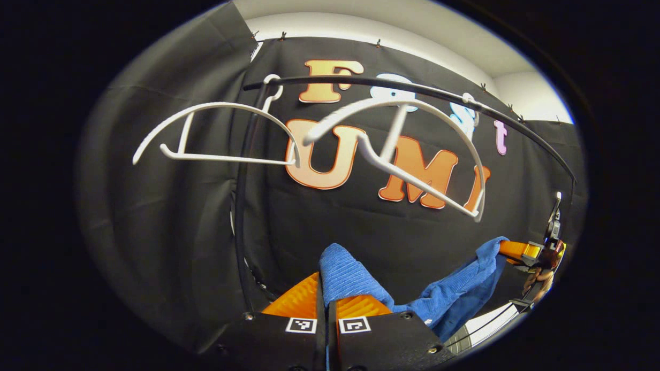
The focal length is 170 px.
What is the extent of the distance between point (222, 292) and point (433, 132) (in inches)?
54.86

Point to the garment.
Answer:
(447, 300)

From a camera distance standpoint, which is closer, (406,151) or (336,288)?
(336,288)

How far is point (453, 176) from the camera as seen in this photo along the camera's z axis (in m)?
0.635

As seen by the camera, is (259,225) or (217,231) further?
(259,225)

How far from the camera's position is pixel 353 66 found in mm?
647

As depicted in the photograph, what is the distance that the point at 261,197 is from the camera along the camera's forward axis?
80.2 centimetres

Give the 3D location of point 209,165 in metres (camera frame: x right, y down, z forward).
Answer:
(-0.518, -0.099, 0.598)

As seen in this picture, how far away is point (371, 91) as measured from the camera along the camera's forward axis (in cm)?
66.3

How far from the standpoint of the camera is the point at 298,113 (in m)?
0.713

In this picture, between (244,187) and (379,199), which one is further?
(379,199)

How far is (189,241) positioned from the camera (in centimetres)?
48.3

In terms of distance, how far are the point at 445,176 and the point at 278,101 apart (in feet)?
2.880

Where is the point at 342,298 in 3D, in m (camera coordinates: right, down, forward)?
(0.008, 0.080, 0.085)

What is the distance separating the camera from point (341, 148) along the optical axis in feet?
2.334

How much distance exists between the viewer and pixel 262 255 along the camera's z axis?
84.5 centimetres

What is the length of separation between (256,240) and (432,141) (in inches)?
41.10

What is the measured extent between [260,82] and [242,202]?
270mm

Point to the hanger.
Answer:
(394, 134)
